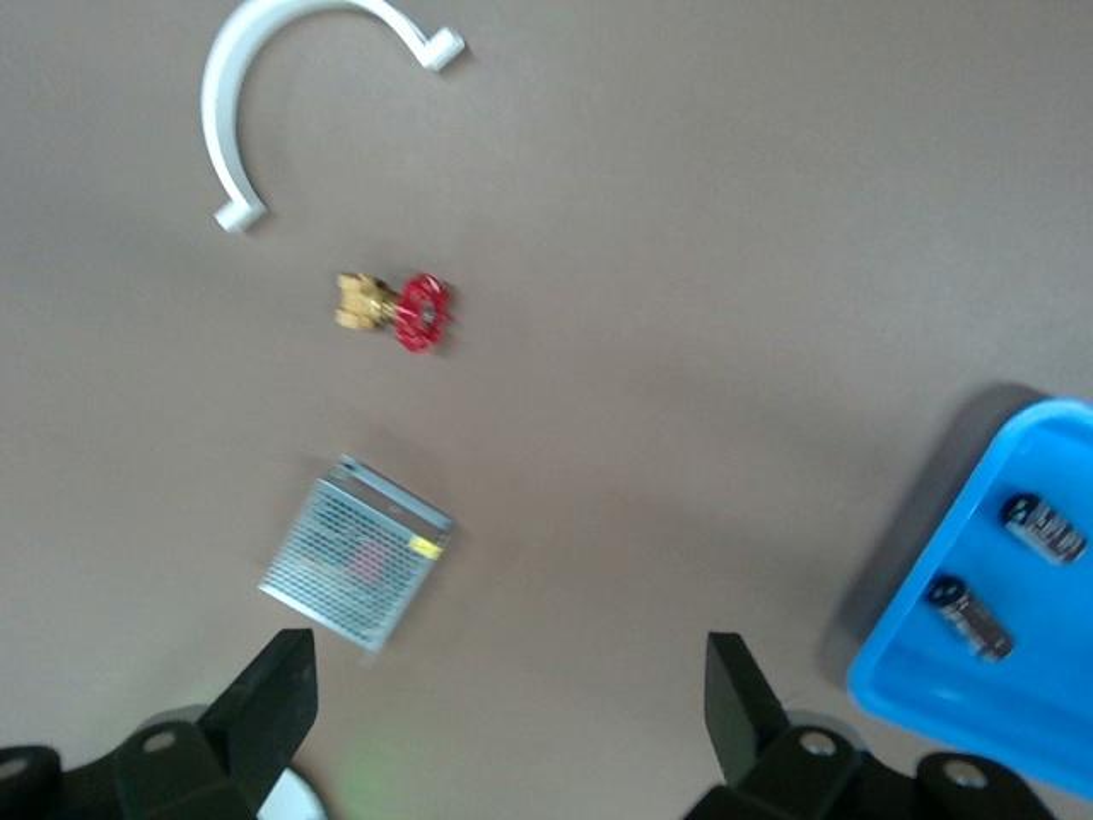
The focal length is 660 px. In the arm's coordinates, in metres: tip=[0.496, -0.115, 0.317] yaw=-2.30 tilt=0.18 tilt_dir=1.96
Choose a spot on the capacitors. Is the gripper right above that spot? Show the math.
Capacitors: pixel (1042, 528)
Where the gripper would land: (572, 393)
Offset right in the picture ~ 0.317 m
Offset up in the picture ~ -0.084 m
Picture right, in the arm's axes = (cos(yaw), sin(yaw)) = (cos(-2.30), sin(-2.30)) = (-0.666, -0.746)
Picture up, in the arm's axes = (-sin(yaw), cos(yaw)) = (0.746, -0.666)
Move = offset right * picture right + offset up * picture up = 0.317 * (-0.666, -0.746) + (-0.084) * (0.746, -0.666) = (-0.274, -0.181) m
Goal = tip + move = (0.496, -0.115) + (-0.274, -0.181) = (0.222, -0.296) m
Distance to move = sqrt((-0.274)**2 + (-0.181)**2) = 0.328 m
Lined up (within 0.02 m)? 0.328 >= 0.02, so no
